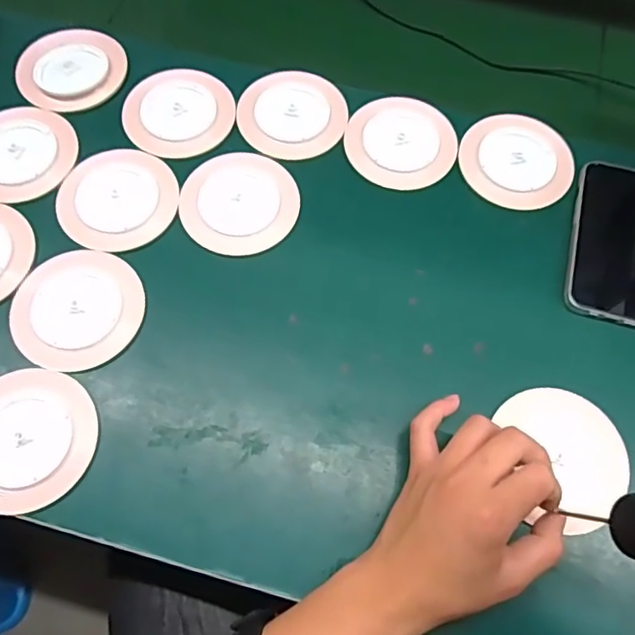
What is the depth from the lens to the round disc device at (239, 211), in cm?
47.6
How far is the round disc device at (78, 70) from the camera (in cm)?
52.6
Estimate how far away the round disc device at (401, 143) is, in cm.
50.5
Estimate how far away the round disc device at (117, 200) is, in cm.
47.5
